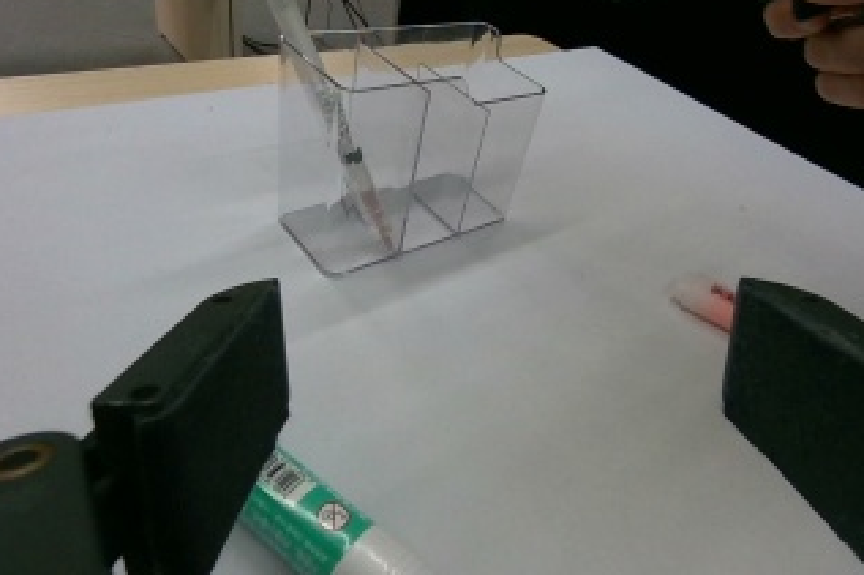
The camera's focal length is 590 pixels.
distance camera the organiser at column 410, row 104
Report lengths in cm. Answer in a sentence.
The estimated depth of the organiser at column 410, row 104 from the camera is 25.5 centimeters.
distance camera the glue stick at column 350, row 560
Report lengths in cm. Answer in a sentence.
The estimated depth of the glue stick at column 350, row 560 from the camera is 17.0 centimeters.
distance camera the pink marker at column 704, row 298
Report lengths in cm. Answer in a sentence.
The estimated depth of the pink marker at column 704, row 298 from the camera is 32.7 centimeters.
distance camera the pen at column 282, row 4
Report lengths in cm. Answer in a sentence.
The estimated depth of the pen at column 282, row 4 from the camera is 25.3 centimeters.
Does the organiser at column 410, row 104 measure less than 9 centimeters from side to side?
no
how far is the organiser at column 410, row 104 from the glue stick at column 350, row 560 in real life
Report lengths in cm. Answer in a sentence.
From the glue stick at column 350, row 560 to the organiser at column 410, row 104 it is 17.7 centimeters.
